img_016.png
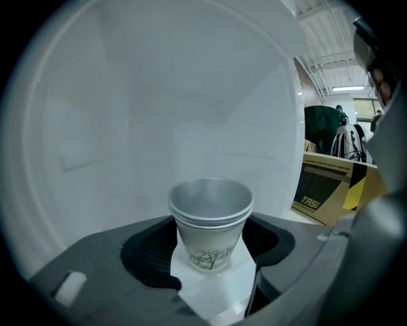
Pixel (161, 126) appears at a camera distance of 7.1 inches.
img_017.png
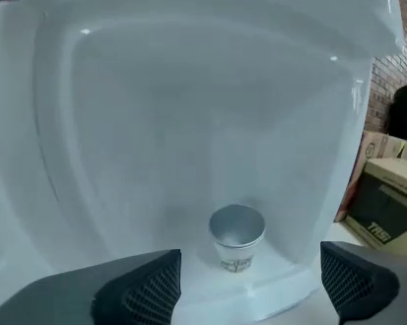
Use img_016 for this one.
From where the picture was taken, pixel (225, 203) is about 3.6 inches away.
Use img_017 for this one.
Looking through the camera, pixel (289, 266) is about 9.1 inches away.
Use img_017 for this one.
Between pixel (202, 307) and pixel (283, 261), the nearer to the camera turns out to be pixel (202, 307).
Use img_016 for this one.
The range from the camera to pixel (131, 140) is 7.1 inches.
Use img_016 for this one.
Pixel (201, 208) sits 3.7 inches from the camera.
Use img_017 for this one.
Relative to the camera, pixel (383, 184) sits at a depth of 7.5 inches.
